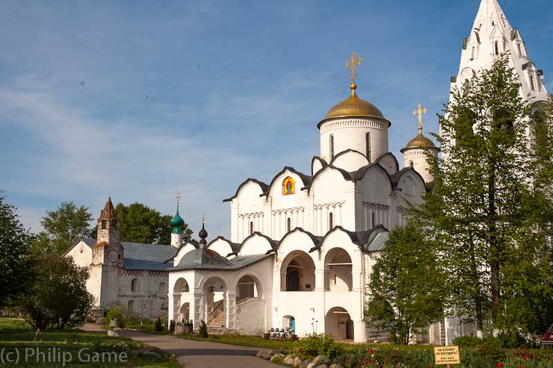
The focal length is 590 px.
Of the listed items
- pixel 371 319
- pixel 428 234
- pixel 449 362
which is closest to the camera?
pixel 449 362

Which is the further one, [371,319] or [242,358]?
[371,319]

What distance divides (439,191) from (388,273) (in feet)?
21.8

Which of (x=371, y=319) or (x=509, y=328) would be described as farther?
(x=371, y=319)

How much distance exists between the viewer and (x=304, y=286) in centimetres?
3316

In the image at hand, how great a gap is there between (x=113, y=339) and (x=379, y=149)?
19943mm

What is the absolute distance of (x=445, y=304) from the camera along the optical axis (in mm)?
18188

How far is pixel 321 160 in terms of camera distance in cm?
3444

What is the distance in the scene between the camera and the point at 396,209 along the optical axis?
32438mm

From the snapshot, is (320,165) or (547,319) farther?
(320,165)

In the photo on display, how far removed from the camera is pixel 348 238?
91.0 ft

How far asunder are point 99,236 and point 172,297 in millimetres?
10631

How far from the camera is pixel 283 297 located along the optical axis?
30609 millimetres

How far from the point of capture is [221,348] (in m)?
18.6

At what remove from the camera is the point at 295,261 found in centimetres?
3312

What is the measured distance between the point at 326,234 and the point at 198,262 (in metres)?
6.63

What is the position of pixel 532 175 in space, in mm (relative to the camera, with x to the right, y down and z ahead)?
(7474, -252, 17094)

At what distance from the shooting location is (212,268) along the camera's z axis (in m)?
29.5

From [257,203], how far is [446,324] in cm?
1457

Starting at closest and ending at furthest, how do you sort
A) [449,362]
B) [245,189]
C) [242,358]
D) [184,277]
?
1. [449,362]
2. [242,358]
3. [184,277]
4. [245,189]

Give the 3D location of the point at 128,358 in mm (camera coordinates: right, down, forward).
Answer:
(-3532, 4158, 13953)

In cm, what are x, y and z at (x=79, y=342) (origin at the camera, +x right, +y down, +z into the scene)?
(-590, 474, 1758)

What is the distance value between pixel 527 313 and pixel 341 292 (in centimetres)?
1232
